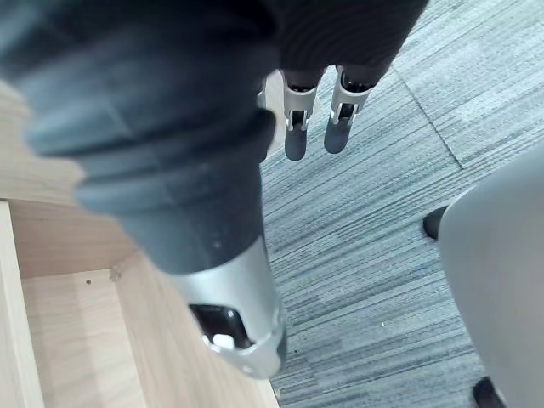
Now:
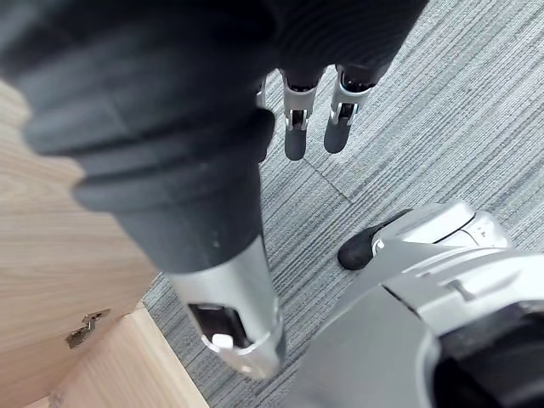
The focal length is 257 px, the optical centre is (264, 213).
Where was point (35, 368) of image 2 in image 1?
[113, 237]
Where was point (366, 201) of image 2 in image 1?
[482, 168]
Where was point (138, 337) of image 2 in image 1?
hidden
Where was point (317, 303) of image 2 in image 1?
[385, 260]
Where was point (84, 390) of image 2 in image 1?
[142, 273]
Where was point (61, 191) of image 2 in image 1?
hidden
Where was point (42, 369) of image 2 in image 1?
[118, 240]
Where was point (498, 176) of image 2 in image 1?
out of view
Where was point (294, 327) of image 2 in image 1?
[352, 276]
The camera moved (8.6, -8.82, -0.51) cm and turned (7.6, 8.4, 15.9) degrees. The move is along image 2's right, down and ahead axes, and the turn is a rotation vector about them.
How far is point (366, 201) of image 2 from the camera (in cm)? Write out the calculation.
In image 1: (482, 168)
Lens distortion: small
With the camera's turn undone = (482, 168) rotated by (-7.6, -8.4, -15.9) degrees = (407, 159)
Disparity in y = 159 - 201 = -42 px
Pixels from centre = 159 - 213 = -54 px
Depth = (focal length * move down - pixels from centre * move ahead) / disparity = (257 * (-8.82) - (-54) * (-0.51)) / (-42) = (-2266.74 - 27.54) / (-42) = -2294.28 / (-42) = 54.6 cm
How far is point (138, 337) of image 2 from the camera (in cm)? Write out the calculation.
In image 1: hidden, so can't triangulate
Estimated depth: about 62.9 cm
